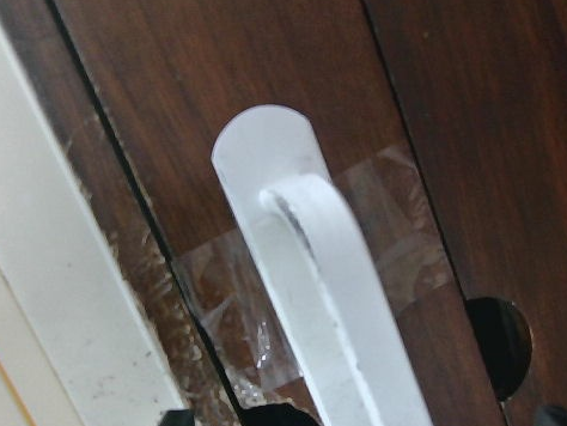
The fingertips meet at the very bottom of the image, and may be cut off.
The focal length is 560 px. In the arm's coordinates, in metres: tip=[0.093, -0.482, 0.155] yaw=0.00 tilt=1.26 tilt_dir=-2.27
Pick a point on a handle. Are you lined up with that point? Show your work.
Handle: at (298, 226)
Going straight down, the gripper lands at: (367, 403)
Offset right in the image ≈ -0.034 m
Offset up in the image ≈ 0.045 m
Image right, in the arm's axes = (cos(yaw), sin(yaw)) = (cos(0.00), sin(0.00)) = (1.000, 0.000)
Image up, in the arm's axes = (-sin(yaw), cos(yaw)) = (0.000, 1.000)
Move = offset right × image right + offset up × image up = -0.034 × (1.000, 0.000) + 0.045 × (0.000, 1.000) = (-0.034, 0.045) m
Target = tip + move = (0.093, -0.482) + (-0.034, 0.045) = (0.059, -0.437) m
Distance to move = √((-0.034)² + 0.045²) = 0.056 m
Lined up (within 0.02 m)? 0.056 ≥ 0.02, so no
